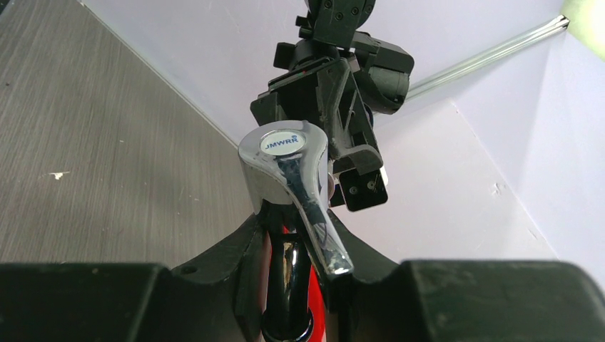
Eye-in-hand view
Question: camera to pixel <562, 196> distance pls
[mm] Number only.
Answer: 674

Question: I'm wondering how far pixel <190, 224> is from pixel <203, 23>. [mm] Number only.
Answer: 415

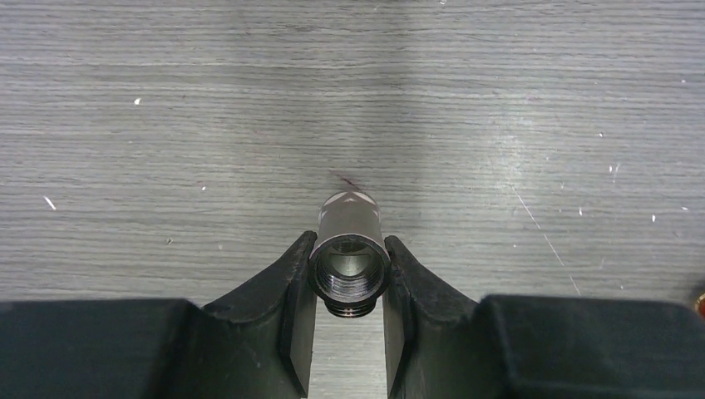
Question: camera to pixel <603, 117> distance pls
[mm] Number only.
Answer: 151

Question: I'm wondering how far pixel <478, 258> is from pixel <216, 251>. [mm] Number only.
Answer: 128

